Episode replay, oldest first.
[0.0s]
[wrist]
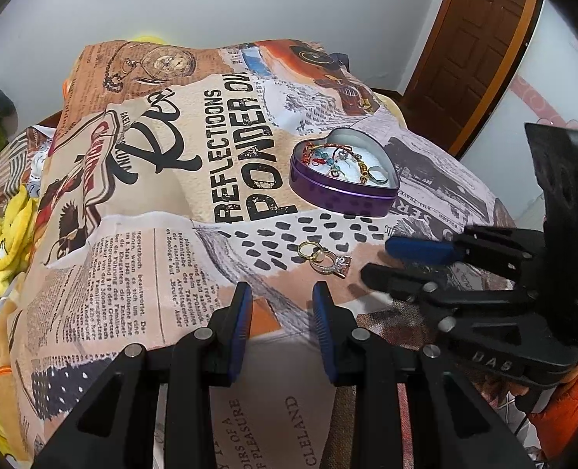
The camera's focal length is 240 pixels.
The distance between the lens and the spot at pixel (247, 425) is 3.5 inches.
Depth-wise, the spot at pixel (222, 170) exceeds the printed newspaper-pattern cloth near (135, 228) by 2.9 inches.
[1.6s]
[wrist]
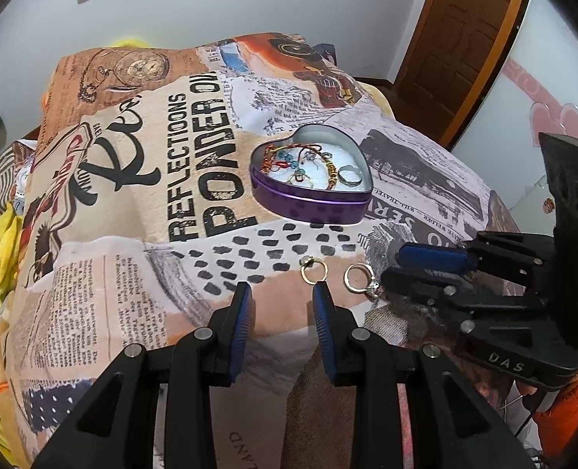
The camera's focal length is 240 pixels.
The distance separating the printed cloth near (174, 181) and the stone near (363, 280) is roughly 6.9 inches.
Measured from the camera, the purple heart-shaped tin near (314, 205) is 6.9 inches away.
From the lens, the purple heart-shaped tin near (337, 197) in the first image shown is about 7.7 inches away.
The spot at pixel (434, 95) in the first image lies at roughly 57.5 inches from the camera.
